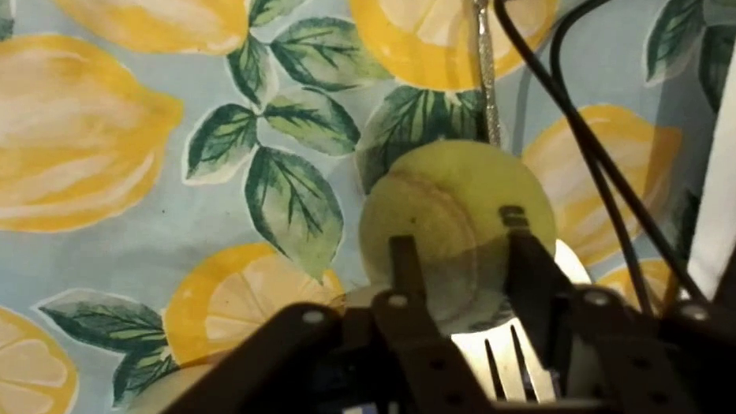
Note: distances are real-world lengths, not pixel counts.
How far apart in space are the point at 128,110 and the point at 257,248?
6.9 centimetres

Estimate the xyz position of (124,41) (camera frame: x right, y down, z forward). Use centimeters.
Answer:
(-8.2, -5.6, 19.3)

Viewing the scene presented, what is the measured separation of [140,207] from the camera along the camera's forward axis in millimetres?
212

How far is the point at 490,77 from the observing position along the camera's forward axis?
21.4 cm

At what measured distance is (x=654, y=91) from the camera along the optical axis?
0.756ft

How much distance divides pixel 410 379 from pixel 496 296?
0.08 m

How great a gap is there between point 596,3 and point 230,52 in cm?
13.4

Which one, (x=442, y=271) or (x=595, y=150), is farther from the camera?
(x=595, y=150)

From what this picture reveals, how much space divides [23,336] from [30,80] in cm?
9.8

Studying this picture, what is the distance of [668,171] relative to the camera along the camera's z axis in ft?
0.80

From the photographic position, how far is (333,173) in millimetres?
220

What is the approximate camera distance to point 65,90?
0.20 metres

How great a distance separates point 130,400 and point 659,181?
0.24 m

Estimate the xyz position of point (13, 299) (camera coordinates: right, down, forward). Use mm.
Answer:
(-133, 34, 215)

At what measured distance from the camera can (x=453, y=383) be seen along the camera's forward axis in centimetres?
9.3

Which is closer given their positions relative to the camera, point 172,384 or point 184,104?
point 184,104

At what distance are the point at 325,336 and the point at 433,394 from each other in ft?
0.10

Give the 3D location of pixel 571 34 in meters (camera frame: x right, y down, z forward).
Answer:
(0.076, -0.065, 0.217)

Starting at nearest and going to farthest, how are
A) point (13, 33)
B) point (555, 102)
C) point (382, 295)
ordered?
point (382, 295) < point (13, 33) < point (555, 102)

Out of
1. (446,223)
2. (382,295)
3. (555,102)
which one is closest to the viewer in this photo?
(382,295)

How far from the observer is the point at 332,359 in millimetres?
117

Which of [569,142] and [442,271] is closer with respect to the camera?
[442,271]

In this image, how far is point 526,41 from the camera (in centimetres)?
21.4
